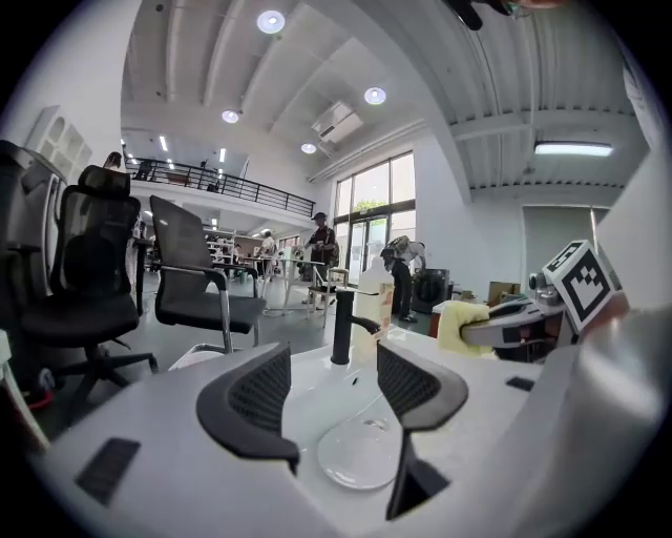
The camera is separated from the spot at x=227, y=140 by 401cm.
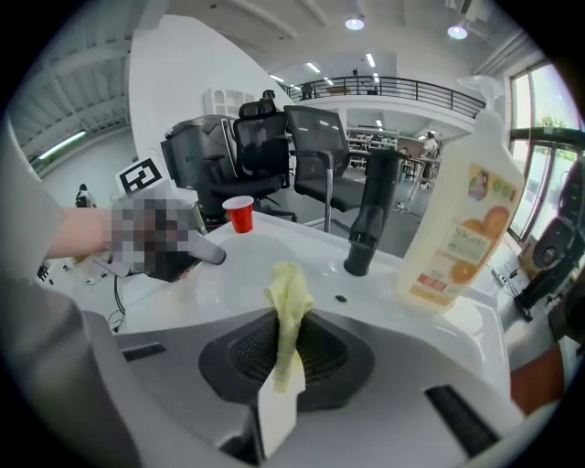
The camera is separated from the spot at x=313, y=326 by 8cm.
